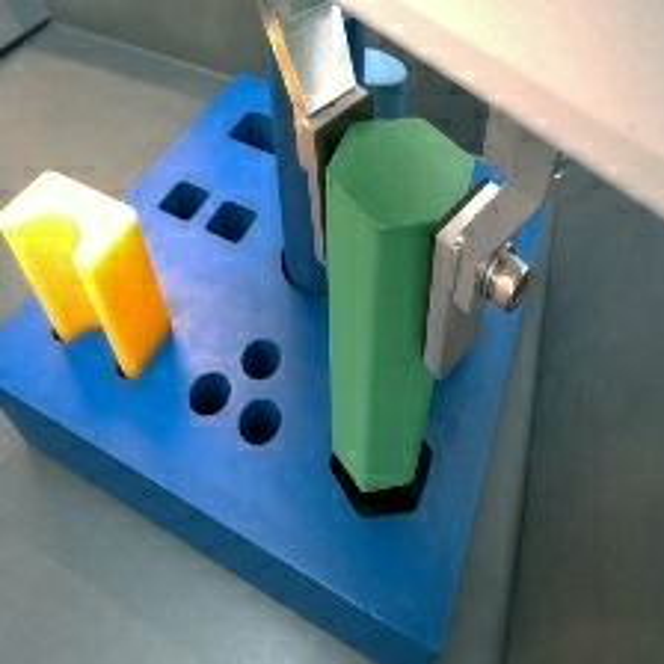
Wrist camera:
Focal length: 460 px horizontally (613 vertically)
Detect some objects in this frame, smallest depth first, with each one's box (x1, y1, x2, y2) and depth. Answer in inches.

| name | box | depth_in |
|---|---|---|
| yellow plastic block | [0, 172, 172, 376] | 6.9 |
| blue cylinder | [362, 47, 406, 119] | 9.7 |

